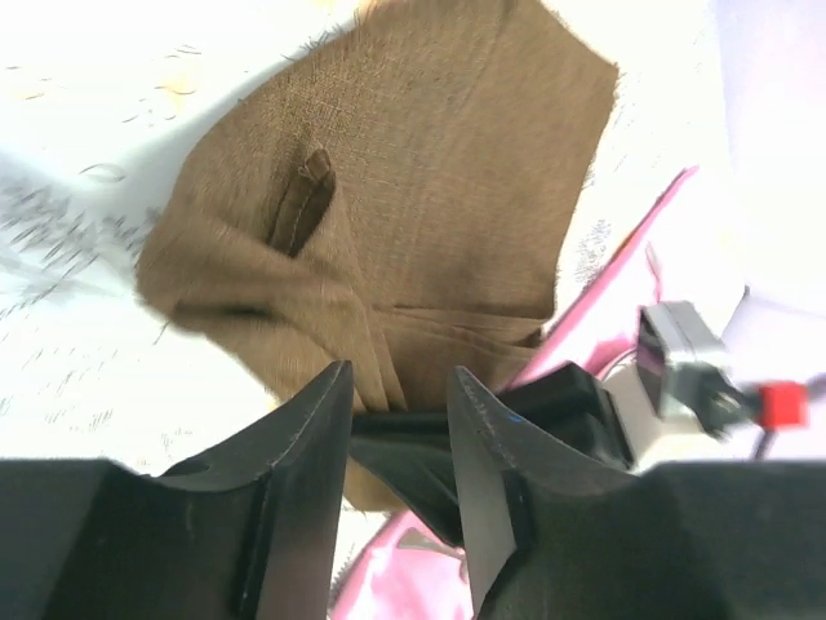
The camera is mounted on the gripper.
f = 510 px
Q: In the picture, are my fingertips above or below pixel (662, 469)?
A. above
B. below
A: A.
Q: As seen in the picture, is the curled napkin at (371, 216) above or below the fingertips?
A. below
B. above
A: B.
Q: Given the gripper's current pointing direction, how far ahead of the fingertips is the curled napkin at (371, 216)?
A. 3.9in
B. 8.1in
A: A.
